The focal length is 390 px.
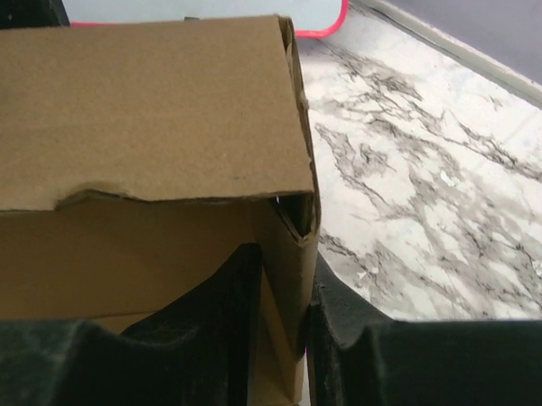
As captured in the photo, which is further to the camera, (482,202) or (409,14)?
(409,14)

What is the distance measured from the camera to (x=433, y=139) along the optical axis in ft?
1.031

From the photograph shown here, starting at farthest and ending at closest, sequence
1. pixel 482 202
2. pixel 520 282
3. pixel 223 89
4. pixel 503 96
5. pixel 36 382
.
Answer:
1. pixel 503 96
2. pixel 482 202
3. pixel 520 282
4. pixel 223 89
5. pixel 36 382

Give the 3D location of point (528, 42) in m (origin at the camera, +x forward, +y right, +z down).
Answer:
(0.348, 0.240, -0.150)

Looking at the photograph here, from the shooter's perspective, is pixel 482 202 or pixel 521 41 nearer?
pixel 482 202

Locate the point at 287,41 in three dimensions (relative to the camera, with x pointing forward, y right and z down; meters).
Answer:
(0.096, 0.004, -0.040)

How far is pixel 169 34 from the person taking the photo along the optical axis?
3.54 inches

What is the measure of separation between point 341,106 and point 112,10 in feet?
0.747

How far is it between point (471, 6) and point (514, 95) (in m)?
0.103

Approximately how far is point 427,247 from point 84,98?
0.770 feet

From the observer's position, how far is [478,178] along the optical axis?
11.44 inches

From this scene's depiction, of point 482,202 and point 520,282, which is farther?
point 482,202

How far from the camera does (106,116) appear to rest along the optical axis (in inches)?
3.00

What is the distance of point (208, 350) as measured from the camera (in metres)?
0.065

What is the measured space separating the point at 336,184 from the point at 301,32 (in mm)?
157

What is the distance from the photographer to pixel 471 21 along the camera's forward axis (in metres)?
0.379

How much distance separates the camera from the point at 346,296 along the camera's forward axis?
93mm

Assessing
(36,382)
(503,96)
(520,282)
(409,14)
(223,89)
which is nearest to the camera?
(36,382)

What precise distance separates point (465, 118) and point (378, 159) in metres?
0.095

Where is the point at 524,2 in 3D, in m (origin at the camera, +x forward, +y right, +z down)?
(0.333, 0.226, -0.179)

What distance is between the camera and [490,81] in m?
0.356

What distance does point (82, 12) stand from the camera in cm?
36.8

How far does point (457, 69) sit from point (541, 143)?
10.6 centimetres
